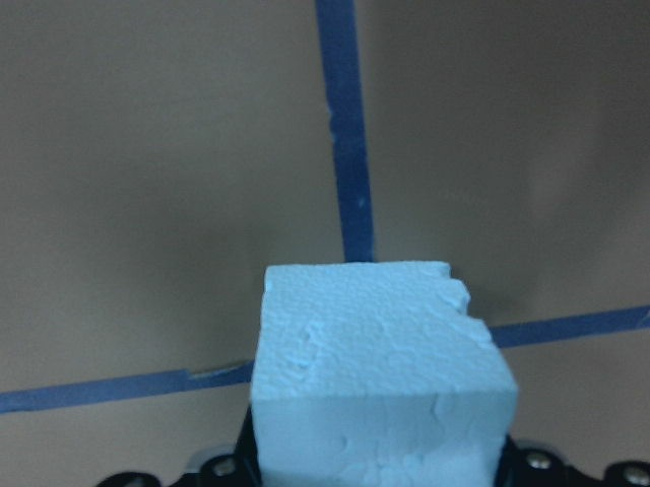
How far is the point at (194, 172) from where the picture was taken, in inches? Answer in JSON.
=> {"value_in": 5.4}
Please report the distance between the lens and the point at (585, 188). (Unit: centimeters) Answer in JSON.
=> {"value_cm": 14.6}
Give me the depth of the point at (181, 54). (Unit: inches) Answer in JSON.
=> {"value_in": 4.8}
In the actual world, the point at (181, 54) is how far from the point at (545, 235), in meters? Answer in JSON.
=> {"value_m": 0.122}
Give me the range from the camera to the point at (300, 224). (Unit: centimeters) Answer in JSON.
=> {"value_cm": 14.5}
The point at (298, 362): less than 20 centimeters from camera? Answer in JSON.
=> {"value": true}
